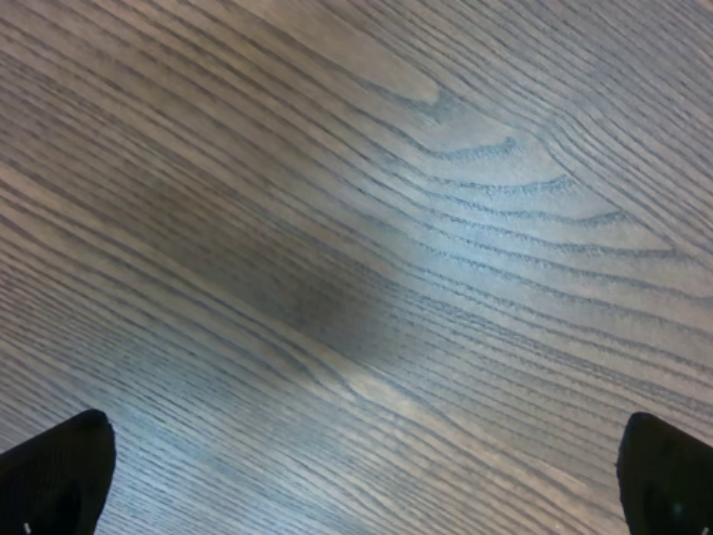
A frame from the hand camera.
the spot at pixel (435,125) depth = 208mm
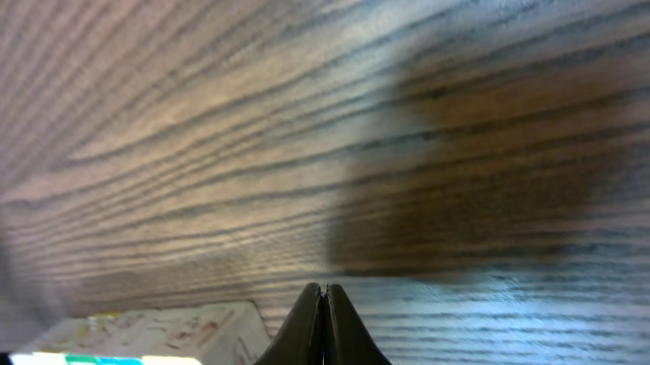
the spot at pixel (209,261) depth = 130mm
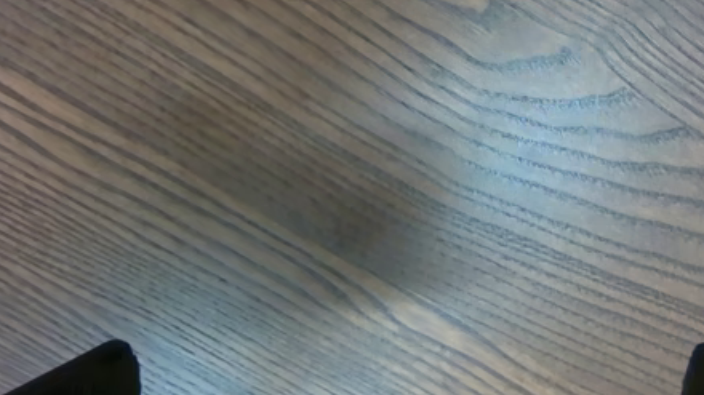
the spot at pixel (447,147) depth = 211mm
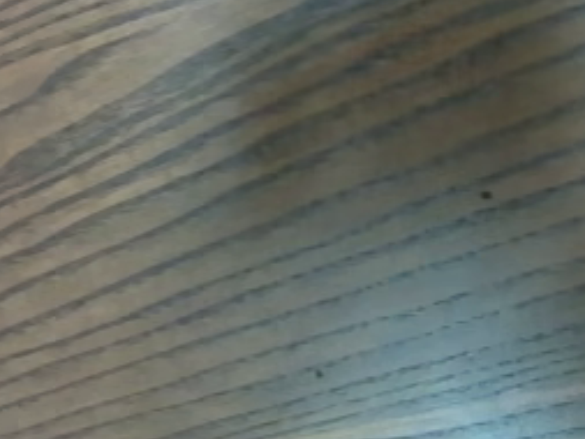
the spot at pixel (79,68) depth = 191mm
